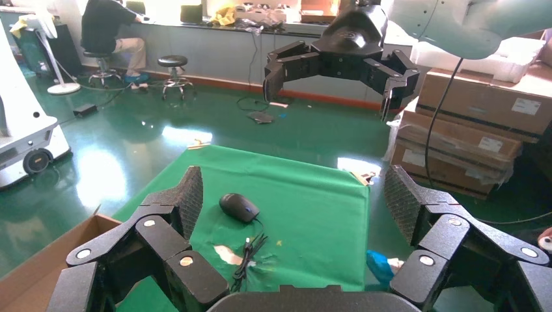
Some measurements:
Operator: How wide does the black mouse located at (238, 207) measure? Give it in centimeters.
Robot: About 5.4 cm
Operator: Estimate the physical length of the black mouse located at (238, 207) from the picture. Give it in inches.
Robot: About 3.8 in
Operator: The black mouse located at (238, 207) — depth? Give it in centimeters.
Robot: About 65.7 cm
